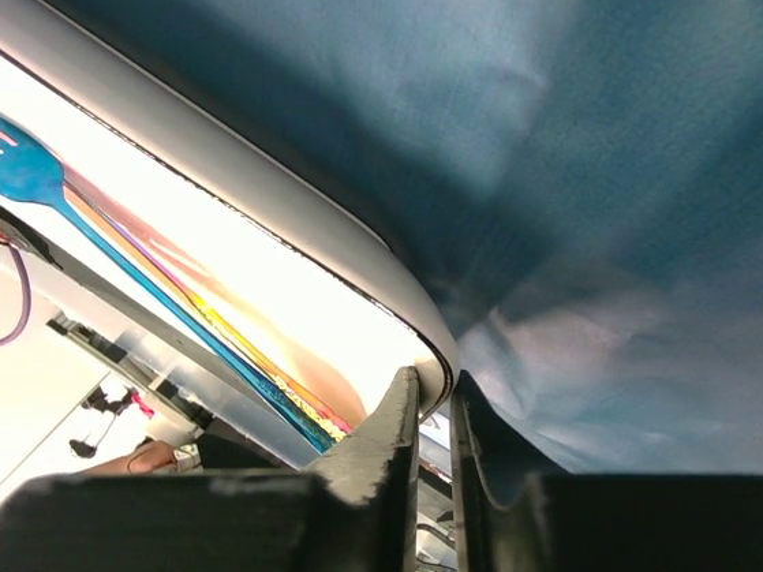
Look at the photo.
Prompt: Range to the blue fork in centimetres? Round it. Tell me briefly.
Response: 20 centimeters.

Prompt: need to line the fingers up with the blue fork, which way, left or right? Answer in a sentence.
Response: The answer is left.

